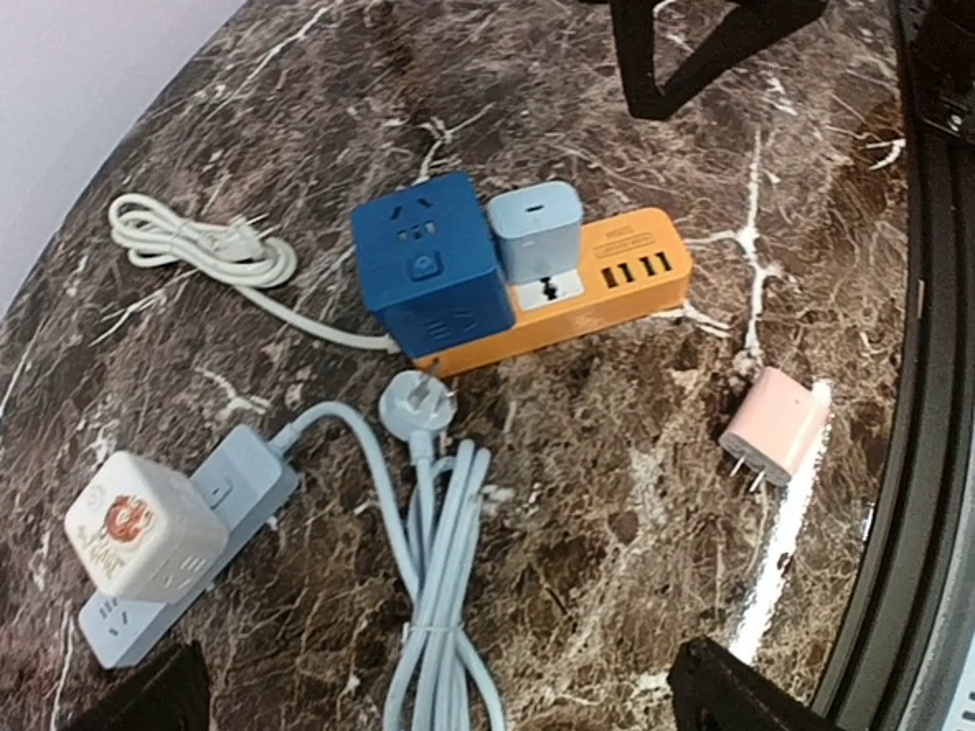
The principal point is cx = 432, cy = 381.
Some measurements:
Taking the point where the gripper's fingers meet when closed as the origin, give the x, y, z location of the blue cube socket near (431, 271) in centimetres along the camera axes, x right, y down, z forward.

[-0.3, -9.9, 13.8]

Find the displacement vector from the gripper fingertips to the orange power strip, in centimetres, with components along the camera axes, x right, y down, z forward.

[10.3, -11.5, 18.5]

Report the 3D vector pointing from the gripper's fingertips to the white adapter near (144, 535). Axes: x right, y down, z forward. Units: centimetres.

[-13.2, 1.5, 13.4]

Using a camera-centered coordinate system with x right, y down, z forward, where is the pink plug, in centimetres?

[15.9, 2.4, 23.3]

